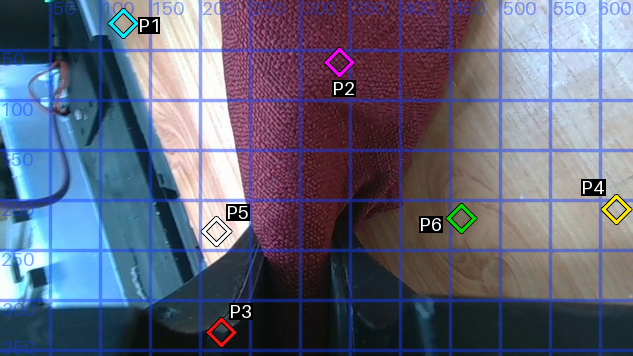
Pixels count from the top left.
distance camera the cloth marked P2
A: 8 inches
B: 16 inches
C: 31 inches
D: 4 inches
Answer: D: 4 inches
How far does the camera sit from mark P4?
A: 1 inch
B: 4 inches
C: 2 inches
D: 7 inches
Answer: B: 4 inches
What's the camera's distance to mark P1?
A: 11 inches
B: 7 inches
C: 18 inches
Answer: A: 11 inches
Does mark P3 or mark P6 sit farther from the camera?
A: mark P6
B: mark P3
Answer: A: mark P6
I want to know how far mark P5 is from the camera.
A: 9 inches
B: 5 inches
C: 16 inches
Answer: A: 9 inches
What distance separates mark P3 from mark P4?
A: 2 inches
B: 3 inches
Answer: B: 3 inches
